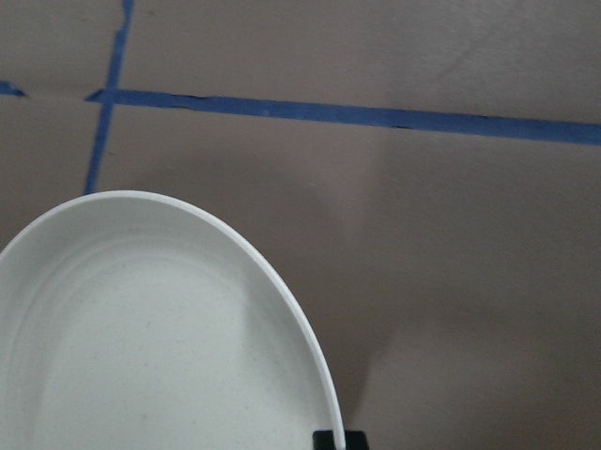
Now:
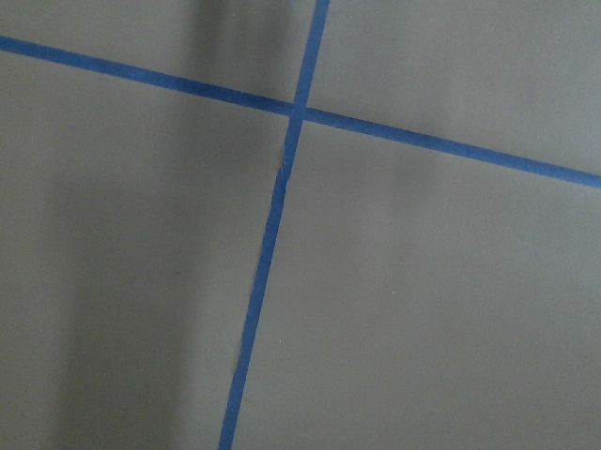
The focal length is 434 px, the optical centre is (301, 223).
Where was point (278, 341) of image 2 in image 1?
out of view
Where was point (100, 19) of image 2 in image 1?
[557, 70]
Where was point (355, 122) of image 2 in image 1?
out of view
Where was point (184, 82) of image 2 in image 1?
out of view
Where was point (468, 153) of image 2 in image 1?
out of view
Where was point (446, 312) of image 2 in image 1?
out of view
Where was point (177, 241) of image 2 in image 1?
out of view
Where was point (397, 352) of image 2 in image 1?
out of view
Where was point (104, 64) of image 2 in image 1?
[570, 133]
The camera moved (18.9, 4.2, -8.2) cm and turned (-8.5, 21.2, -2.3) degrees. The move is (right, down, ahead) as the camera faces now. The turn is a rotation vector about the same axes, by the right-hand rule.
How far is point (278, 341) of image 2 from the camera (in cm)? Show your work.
Same point in image 1: out of view, so can't triangulate
Depth ≈ 33.1 cm
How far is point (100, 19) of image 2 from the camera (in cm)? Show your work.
Same point in image 1: (557, 70)
Lens distortion: small
Without the rotation = (557, 70) rotated by (8.5, -21.2, 2.3) degrees = (387, 26)
Disparity in x = 387 - 100 = 287 px
Pixels from centre = 387 - 301 = 86 px
Depth = (focal length · move right - pixels from centre · move ahead) / disparity = (434 · 18.9 - 86 · (-8.2)) / 287 = (8202.6 - (-705.2)) / 287 = 8907.8 / 287 = 31.0 cm
